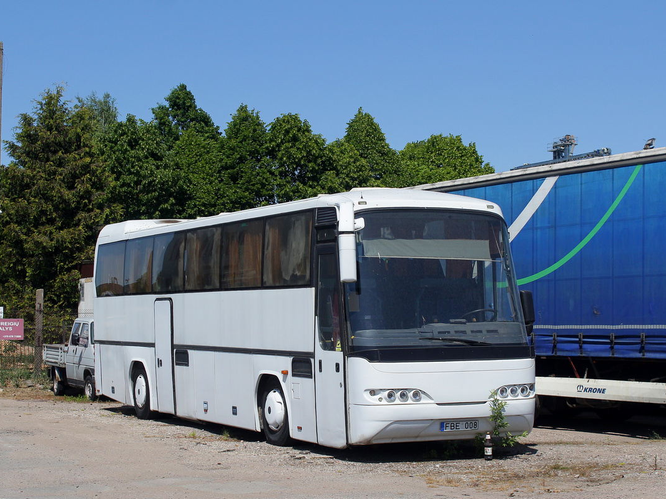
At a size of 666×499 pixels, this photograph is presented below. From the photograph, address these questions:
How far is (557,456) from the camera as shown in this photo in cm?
1012

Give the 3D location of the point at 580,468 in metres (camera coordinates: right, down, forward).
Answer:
(2.74, 2.42, 9.20)

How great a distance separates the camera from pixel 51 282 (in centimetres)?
3699

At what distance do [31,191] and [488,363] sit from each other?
30.9 m

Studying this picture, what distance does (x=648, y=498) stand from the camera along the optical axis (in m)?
7.47

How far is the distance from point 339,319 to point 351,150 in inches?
1285

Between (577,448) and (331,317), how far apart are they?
3.86m

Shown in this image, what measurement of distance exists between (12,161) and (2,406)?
2273 cm

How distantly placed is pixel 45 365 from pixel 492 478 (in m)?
16.5

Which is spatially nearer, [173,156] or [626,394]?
[626,394]

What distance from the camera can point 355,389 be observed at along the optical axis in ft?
30.5

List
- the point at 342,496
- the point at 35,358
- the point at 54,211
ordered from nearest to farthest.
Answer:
the point at 342,496 < the point at 35,358 < the point at 54,211

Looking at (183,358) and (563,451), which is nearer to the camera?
(563,451)

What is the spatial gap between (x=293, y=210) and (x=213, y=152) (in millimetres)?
36251

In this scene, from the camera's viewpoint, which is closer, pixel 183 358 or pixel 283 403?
pixel 283 403

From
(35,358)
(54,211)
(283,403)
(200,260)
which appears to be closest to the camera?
(283,403)

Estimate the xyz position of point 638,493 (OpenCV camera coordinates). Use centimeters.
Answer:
(285, 227, 775)

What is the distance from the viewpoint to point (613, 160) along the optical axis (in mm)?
11976

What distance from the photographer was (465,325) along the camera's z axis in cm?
969

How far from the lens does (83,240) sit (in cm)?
3644

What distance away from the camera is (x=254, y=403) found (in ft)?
38.0

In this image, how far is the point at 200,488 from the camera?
831 centimetres

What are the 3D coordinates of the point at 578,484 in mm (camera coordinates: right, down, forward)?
(2430, 2334, 8240)
